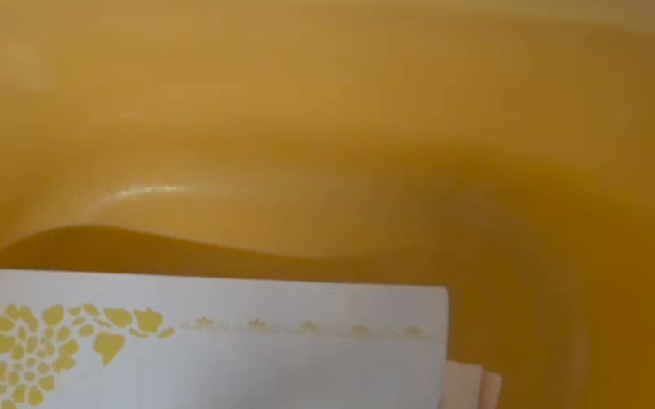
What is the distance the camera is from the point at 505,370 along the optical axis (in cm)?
12.3

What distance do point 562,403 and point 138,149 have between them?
106 millimetres

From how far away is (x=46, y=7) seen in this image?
72mm

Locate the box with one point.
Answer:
[280, 103]

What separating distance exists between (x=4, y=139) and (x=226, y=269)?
0.163ft

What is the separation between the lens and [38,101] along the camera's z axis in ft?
0.293

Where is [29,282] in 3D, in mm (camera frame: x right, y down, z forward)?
(-64, 16, 110)

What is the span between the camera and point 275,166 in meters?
0.120

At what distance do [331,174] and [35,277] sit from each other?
6.7 cm

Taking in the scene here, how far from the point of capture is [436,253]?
12.3 cm

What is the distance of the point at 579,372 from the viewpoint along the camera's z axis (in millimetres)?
121

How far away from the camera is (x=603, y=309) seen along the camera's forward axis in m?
0.117

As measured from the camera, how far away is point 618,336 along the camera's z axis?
4.51 inches

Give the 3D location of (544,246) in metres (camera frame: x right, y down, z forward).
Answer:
(0.046, 0.009, 0.123)
